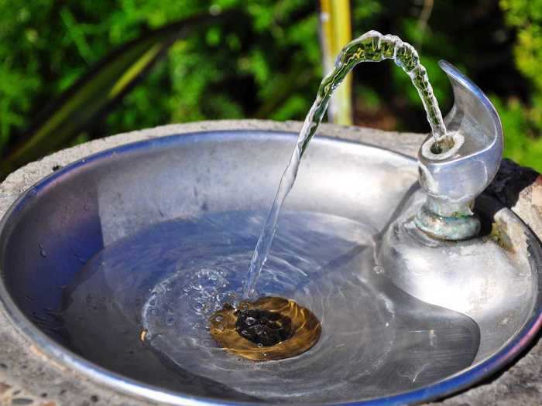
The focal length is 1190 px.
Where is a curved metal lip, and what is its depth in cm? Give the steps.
Location: (484, 102)
Edges: (453, 65), (474, 155)
Size in the image = sqrt((474 - 453)^2 + (155 - 65)^2) = 92 px
Actual size ≈ 5.5 cm
Depth = focal length * actual size / size in the image = 1190 * 5.5 / 92 = 71.1 cm
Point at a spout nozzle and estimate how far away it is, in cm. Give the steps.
Location: (460, 162)
Edges: (443, 239), (474, 84)
Size in the image = sqrt((474 - 443)^2 + (239 - 84)^2) = 158 px
Actual size ≈ 9.5 cm
Depth = focal length * actual size / size in the image = 1190 * 9.5 / 158 = 71.6 cm
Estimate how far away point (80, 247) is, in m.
0.731
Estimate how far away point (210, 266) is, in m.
0.745
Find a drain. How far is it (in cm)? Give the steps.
Location: (265, 329)
Edges: (210, 329), (320, 329)
Size in the image = 320 - 210 = 110 px
Actual size ≈ 6.5 cm
Depth = focal length * actual size / size in the image = 1190 * 6.5 / 110 = 70.3 cm
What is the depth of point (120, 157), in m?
0.769
